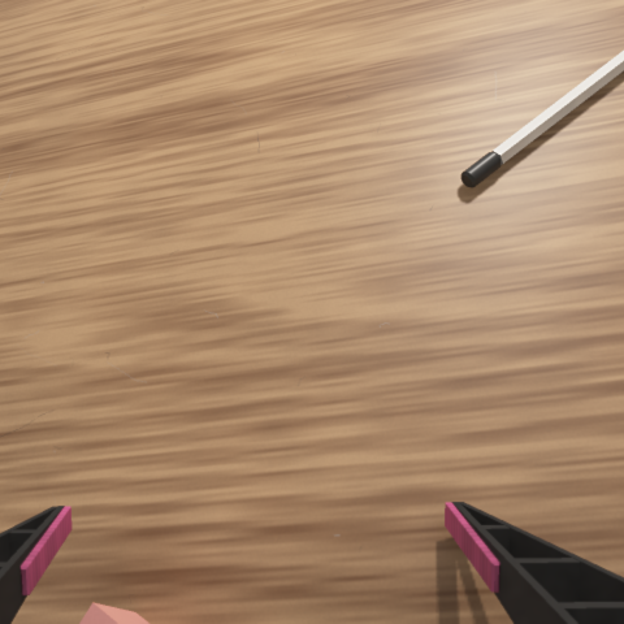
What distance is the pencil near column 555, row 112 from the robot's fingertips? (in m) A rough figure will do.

0.18 m

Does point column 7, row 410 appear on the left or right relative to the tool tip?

left

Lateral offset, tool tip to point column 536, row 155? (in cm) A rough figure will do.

11 cm right

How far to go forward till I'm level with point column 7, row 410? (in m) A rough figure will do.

0.05 m

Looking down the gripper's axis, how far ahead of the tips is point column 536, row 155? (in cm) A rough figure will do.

7 cm

